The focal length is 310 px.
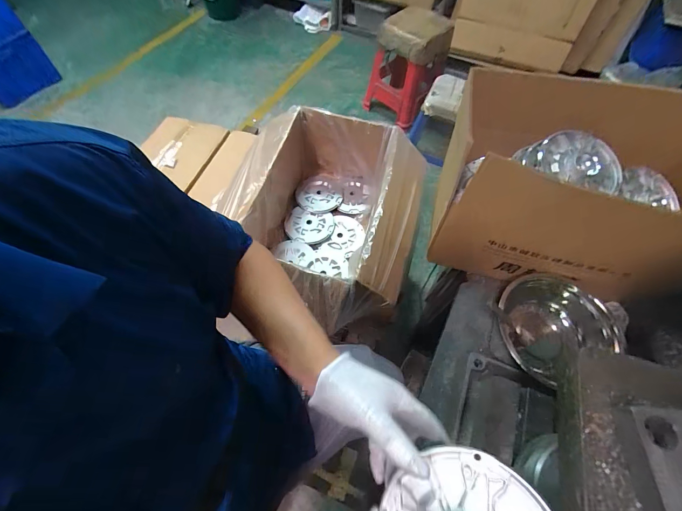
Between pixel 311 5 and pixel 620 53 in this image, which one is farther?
pixel 311 5

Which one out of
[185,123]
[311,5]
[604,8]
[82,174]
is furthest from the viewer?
[311,5]

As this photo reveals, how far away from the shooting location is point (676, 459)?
272mm

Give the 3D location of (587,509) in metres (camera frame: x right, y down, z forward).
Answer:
(0.212, 0.218, 0.270)

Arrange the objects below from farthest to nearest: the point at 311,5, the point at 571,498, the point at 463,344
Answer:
the point at 311,5
the point at 463,344
the point at 571,498

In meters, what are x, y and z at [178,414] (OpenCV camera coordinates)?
(-0.131, 0.128, 0.244)

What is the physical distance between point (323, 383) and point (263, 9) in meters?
2.837

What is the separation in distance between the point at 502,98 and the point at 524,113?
0.056m

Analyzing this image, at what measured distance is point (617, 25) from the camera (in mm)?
1704

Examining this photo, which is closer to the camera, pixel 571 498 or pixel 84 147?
pixel 84 147

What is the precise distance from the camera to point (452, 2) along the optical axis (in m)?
1.936

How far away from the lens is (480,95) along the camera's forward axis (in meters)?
0.641

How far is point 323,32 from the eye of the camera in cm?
240.3

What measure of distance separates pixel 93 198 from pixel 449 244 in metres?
0.638

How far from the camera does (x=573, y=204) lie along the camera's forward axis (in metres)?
0.507

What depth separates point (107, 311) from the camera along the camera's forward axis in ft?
0.634

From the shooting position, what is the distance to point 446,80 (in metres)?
1.539

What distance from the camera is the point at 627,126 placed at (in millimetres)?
612

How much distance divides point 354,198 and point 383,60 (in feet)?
3.865

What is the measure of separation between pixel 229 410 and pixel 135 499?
11.7 centimetres

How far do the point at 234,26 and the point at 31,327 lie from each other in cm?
266.8

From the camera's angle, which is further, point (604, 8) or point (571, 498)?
point (604, 8)

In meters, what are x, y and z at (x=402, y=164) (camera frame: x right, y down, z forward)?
(0.143, -0.212, 0.743)
